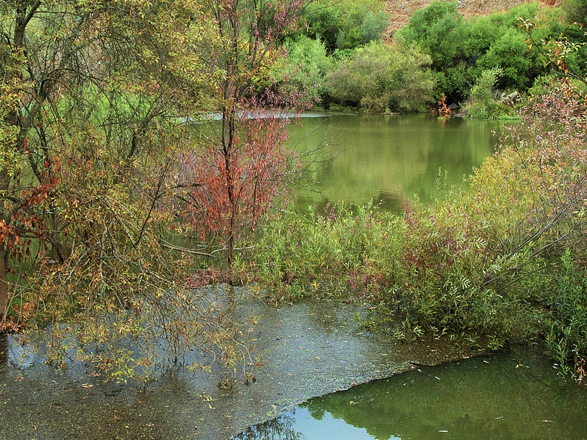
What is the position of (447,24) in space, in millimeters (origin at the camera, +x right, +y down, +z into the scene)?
(7932, -10133, 38456)

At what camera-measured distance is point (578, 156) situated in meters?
9.01

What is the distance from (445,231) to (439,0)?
4095 cm

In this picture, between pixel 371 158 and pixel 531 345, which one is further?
pixel 371 158

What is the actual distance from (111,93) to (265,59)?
3.16 metres

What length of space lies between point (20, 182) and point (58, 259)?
92 cm

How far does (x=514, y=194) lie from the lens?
31.7 ft

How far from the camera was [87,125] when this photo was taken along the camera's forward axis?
6.89 meters

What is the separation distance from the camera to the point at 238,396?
6.20 metres

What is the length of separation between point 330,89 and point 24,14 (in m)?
28.8

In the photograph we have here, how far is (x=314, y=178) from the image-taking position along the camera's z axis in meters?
17.6

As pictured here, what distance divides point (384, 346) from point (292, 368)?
1.16 metres

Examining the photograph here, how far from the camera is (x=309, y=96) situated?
11.9 metres

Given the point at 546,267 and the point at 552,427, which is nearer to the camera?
the point at 552,427

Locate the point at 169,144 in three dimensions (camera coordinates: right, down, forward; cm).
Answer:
(-131, -80, 755)

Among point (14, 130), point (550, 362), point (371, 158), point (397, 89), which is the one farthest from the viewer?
point (397, 89)

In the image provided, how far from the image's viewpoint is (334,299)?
8.70 metres

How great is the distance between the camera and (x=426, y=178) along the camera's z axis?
17.5 metres

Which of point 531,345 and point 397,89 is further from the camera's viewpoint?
point 397,89

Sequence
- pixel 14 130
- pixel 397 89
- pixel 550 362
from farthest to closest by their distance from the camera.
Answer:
pixel 397 89, pixel 550 362, pixel 14 130

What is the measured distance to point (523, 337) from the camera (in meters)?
7.82

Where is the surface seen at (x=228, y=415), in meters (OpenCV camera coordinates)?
(-0.53, 1.58, 5.84)

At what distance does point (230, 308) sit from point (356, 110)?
2875cm
